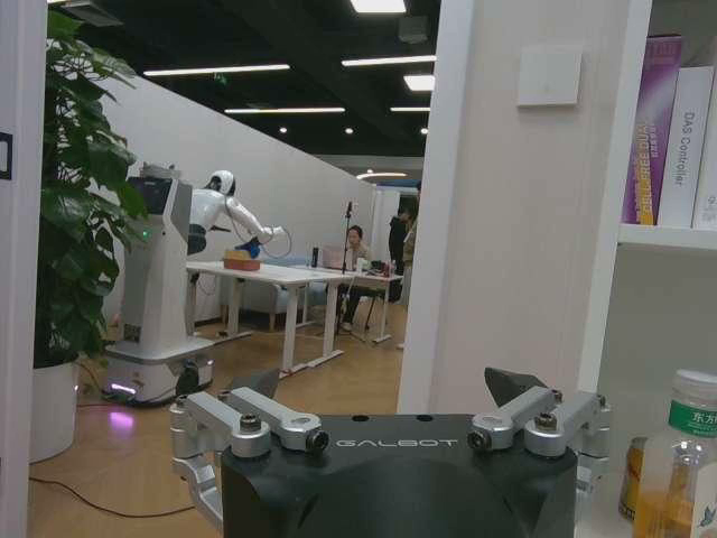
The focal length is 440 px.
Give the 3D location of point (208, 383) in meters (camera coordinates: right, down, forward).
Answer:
(-0.965, 0.702, 2.802)

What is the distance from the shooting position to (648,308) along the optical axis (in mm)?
615

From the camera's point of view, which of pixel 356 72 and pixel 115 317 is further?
pixel 356 72

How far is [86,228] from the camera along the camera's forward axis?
1.862 meters

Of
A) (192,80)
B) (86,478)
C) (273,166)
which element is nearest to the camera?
(86,478)

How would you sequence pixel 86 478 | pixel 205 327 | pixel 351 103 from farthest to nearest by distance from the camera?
pixel 351 103 → pixel 205 327 → pixel 86 478

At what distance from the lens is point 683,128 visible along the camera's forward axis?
0.447 meters

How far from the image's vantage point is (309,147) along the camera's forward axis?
6840mm

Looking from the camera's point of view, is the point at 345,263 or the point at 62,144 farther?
the point at 345,263

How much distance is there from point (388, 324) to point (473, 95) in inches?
193.54

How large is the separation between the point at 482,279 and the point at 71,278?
166.0cm

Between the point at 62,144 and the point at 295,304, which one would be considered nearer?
the point at 62,144

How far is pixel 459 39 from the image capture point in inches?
27.34

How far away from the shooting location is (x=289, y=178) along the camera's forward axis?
5618 millimetres

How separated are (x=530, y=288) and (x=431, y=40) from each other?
5.663 meters

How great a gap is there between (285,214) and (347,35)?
2.714 metres

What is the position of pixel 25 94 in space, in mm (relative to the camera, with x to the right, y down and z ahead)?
(-903, -484, 1179)

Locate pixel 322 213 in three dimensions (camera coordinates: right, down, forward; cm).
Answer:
(-54.7, -87.4, 635.9)

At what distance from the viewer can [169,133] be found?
3.955 meters

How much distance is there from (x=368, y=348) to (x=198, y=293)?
1709 millimetres

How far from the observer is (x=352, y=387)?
3178mm

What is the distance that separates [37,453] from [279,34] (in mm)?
5254

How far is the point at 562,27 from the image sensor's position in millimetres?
652
